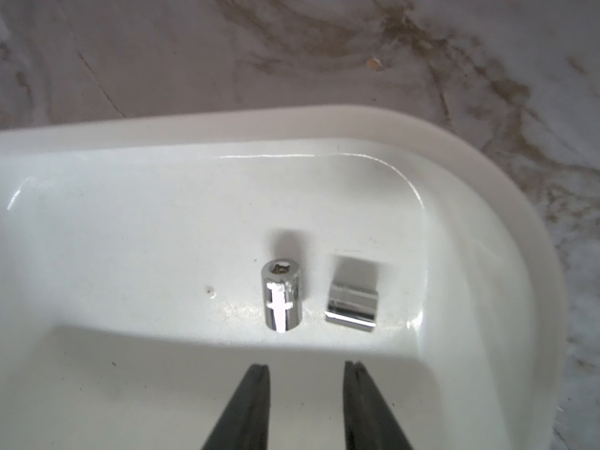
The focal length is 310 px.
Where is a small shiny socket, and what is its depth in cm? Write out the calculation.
Position in the image: (282, 302)
Endpoints: (279, 259), (283, 331)
Span in pixels = sqrt((283 - 279)^2 + (331 - 259)^2) = 72 px
Real span ≈ 3.7 cm
Depth = focal length * real span / span in pixels = 310 * 3.7 / 72 = 15.9 cm
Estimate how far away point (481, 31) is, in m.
0.108
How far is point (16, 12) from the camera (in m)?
0.138
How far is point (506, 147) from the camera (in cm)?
11.7
